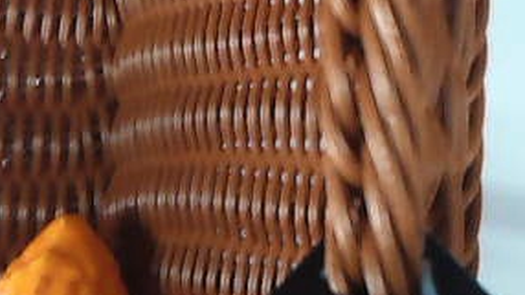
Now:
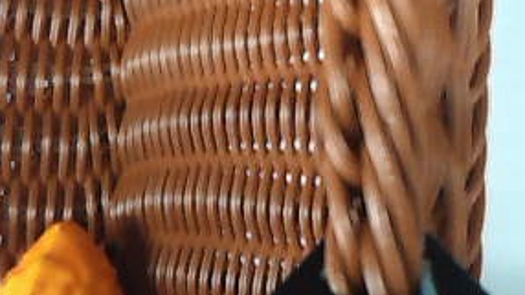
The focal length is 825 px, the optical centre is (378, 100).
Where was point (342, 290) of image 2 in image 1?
on the gripper
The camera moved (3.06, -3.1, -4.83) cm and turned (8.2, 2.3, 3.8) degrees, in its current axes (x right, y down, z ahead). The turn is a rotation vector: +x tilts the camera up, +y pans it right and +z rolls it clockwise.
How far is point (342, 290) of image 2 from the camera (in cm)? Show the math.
Same point in image 1: it moves with the camera, so can't triangulate
Depth ≈ 11.0 cm
